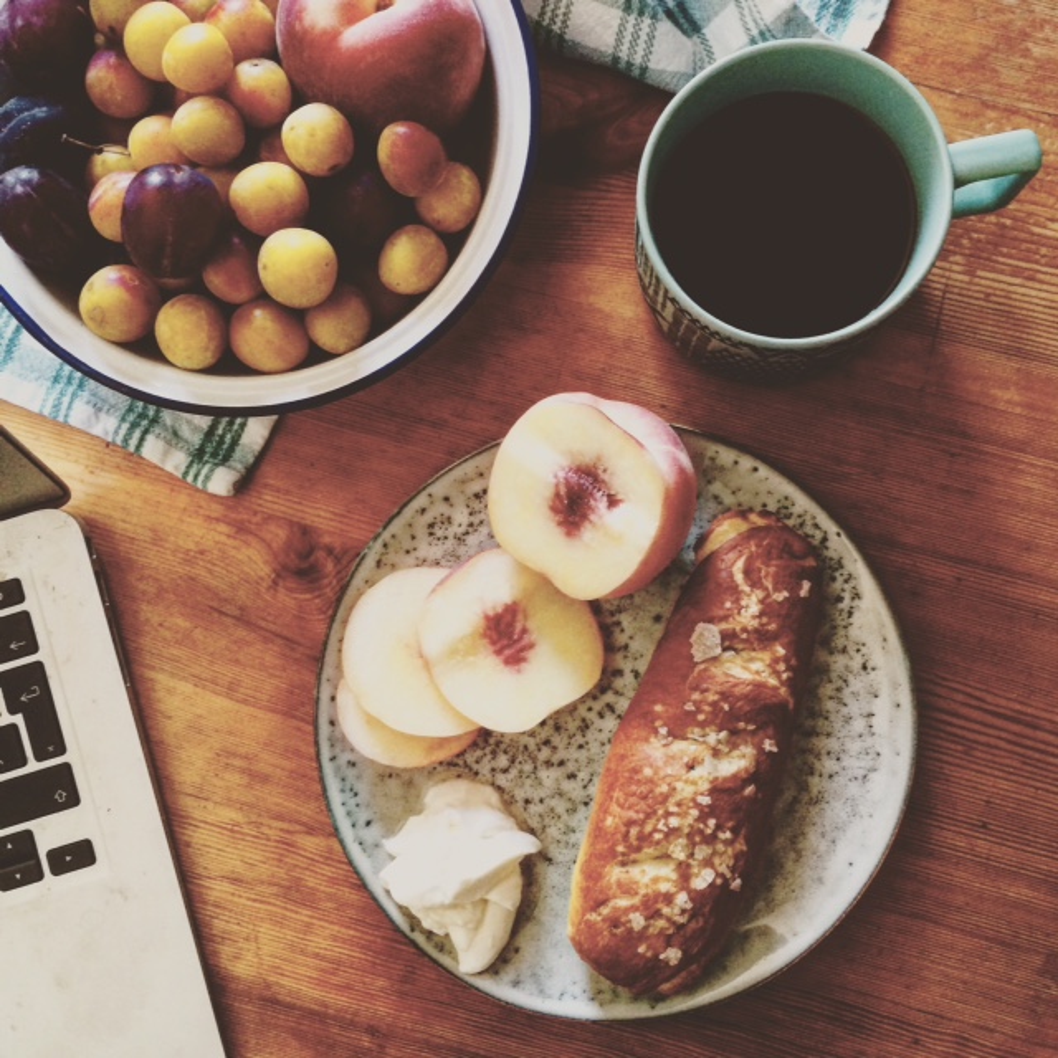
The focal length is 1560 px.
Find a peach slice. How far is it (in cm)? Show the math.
Location: (592, 495)
Edges: (500, 445), (683, 543)
Size in the image = √((683 - 500)² + (543 - 445)²) = 208 px
Real size ≈ 7.0 cm
Distance = focal length × real size / size in the image = 1560 × 7.0 / 208 = 52.5 cm
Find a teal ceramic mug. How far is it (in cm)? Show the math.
Location: (696, 245)
Edges: (643, 285), (1024, 129)
Size in the image = √((1024 - 643)² + (285 - 129)²) = 412 px
Real size ≈ 12.7 cm
Distance = focal length × real size / size in the image = 1560 × 12.7 / 412 = 48.1 cm
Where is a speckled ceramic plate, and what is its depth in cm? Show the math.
Location: (576, 748)
Edges: (323, 757), (913, 743)
Size in the image = √((913 - 323)² + (757 - 743)²) = 590 px
Real size ≈ 20.7 cm
Distance = focal length × real size / size in the image = 1560 × 20.7 / 590 = 54.7 cm
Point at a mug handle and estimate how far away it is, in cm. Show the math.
Location: (992, 171)
Edges: (953, 202), (1035, 138)
Size in the image = √((1035 - 953)² + (202 - 138)²) = 104 px
Real size ≈ 3.1 cm
Distance = focal length × real size / size in the image = 1560 × 3.1 / 104 = 46.5 cm
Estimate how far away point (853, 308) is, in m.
0.492
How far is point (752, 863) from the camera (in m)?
0.531
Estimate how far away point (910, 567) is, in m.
0.554
